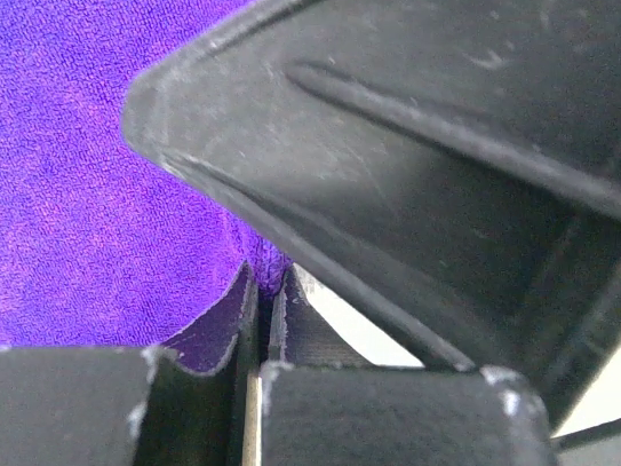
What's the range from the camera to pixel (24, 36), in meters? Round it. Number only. 0.13
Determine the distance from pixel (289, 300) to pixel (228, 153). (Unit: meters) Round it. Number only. 0.05
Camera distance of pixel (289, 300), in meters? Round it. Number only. 0.11
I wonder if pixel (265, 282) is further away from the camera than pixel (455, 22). yes
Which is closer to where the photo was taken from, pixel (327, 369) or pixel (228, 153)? pixel (327, 369)
